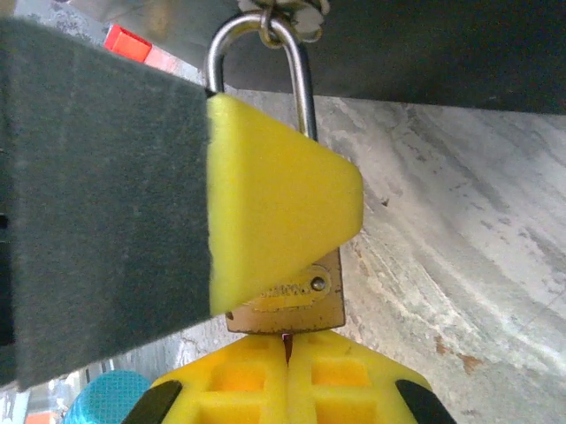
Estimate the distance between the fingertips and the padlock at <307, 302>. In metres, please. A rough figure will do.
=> 0.02
